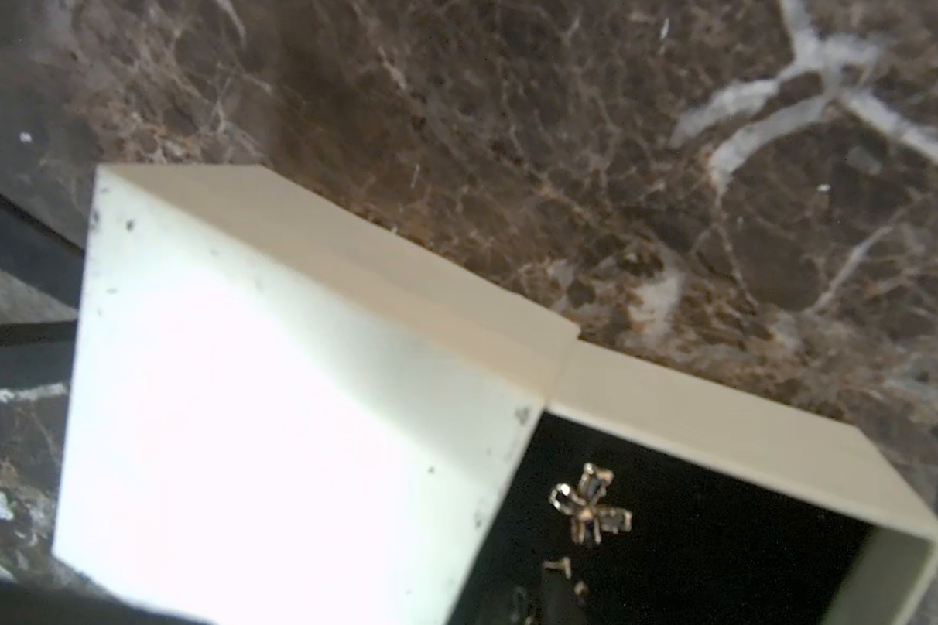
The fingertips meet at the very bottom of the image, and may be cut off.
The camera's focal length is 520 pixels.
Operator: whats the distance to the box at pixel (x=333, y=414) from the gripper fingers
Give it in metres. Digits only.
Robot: 0.050
